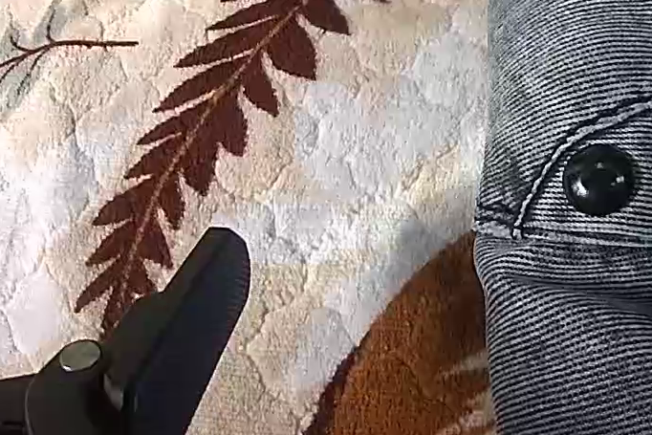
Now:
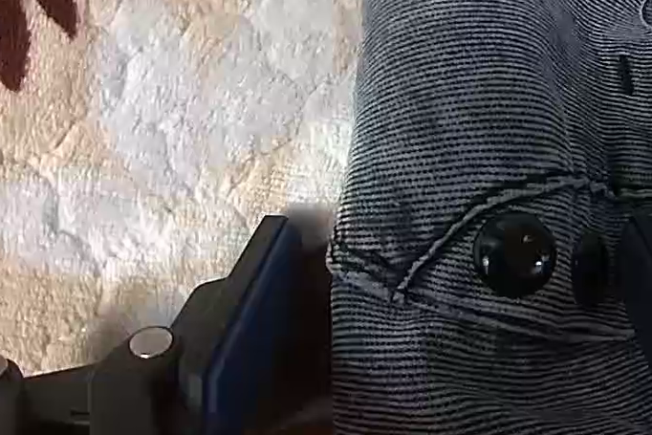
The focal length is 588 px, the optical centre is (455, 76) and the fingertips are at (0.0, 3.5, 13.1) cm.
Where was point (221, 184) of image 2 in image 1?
[395, 189]
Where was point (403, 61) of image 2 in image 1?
[504, 55]
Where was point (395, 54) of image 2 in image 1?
[499, 52]
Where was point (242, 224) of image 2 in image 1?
[412, 212]
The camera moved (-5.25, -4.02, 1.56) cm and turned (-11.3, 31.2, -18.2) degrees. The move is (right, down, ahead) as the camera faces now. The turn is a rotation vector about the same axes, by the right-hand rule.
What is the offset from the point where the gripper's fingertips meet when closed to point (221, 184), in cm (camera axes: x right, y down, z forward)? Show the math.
Same point in image 1: (395, 189)
Lens distortion: large, but it has little effect on this depth
Without the rotation = (395, 189) rotated by (11.3, -31.2, 18.2) degrees = (-3, -6)
Parallax in x = -3 − 221 = -224 px
Pixels from centre = -3 − 455 = -458 px
Depth = (focal length × move right − pixels from centre × move ahead) ÷ parallax = (588 × (-5.25) − (-458) × 1.56) ÷ (-224) = (-3087 − (-714.48)) ÷ (-224) = -2372.52 ÷ (-224) = 10.6 cm
Right of the camera ≈ -4.5 cm
Down from the camera ≈ 2.1 cm
From the fingertips = (right, down, depth) − fingertips = (-4.5, 2.1, 10.6) − (0.0, 3.5, 13.1) = (-4.5, -1.4, -2.5) cm
Between the fingers? no
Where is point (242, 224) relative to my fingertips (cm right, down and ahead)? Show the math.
Same point in image 1: (412, 212)
Lens distortion: large, but it has little effect on this depth
Without the rotation = (412, 212) rotated by (11.3, -31.2, 18.2) degrees = (15, 27)
Parallax in x = 15 − 242 = -227 px
Pixels from centre = 15 − 455 = -440 px
Depth = (focal length × move right − pixels from centre × move ahead) ÷ parallax = (588 × (-5.25) − (-440) × 1.56) ÷ (-227) = (-3087 − (-686.4)) ÷ (-227) = -2400.6 ÷ (-227) = 10.6 cm
Right of the camera ≈ -4.1 cm
Down from the camera ≈ 2.9 cm
From the fingertips = (right, down, depth) − fingertips = (-4.1, 2.9, 10.6) − (0.0, 3.5, 13.1) = (-4.1, -0.6, -2.5) cm
Between the fingers? maybe
